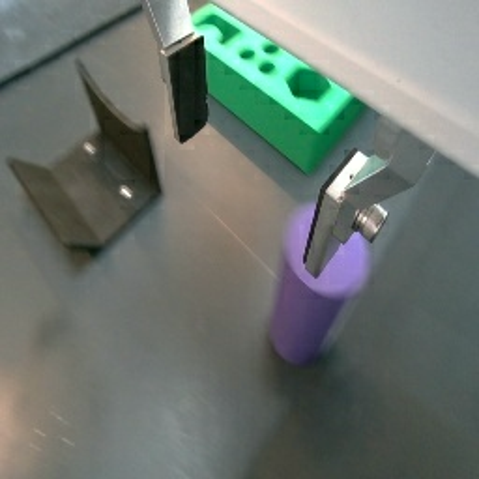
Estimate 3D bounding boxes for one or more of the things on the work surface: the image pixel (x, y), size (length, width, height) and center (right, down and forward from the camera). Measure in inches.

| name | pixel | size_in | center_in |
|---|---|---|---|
| black metal bracket | [87, 197] | [4.6, 4.1, 2.4] | [-6.4, -2.2, 11.9] |

